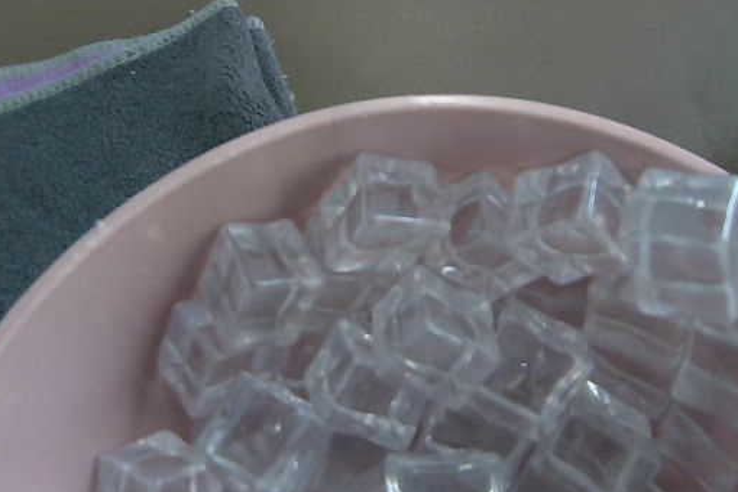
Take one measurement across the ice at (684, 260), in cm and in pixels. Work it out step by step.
True size ≈ 3.3 cm
Edge pixels: (680, 316), (691, 173)
Size in pixels = √((691 - 680)² + (316 - 173)²) = 143 px
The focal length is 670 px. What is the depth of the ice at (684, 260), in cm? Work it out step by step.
Distance from the camera = focal length · true size / size in pixels = 670 · 3.3 / 143 = 15.5 cm
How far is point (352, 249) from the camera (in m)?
0.158
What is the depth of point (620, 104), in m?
0.254
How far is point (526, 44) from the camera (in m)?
0.263
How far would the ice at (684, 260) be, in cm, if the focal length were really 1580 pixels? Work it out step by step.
Distance from the camera = focal length · true size / size in pixels = 1580 · 3.3 / 143 = 36.5 cm
